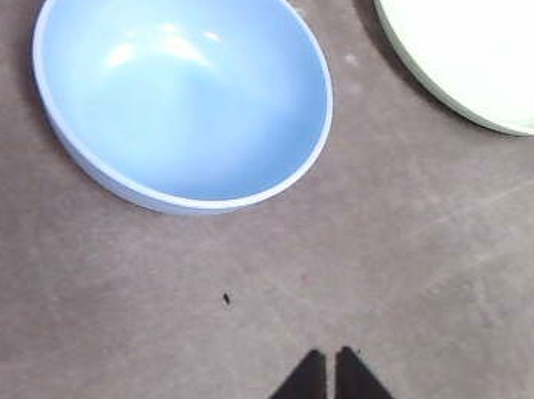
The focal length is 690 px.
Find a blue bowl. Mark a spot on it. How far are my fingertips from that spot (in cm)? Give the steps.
Where the fingertips would meet: at (337, 369), depth: about 12.3 cm
Blue bowl: at (183, 79), depth: about 36.1 cm
Forward = object depth - fingertip depth = 36.1 - 12.3 = 23.8 cm
Right of the fingertips: about -7.8 cm
Down from the fingertips: about -9.4 cm
Distance = sqrt(forward^2 + right^2 + down^2) = sqrt(23.8^2 + (-7.8)^2 + (-9.4)^2) = 26.8 cm
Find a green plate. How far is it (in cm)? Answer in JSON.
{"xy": [495, 19], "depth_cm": 50.2}
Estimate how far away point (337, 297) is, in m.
0.365
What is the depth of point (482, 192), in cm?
43.9
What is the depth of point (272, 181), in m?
0.323
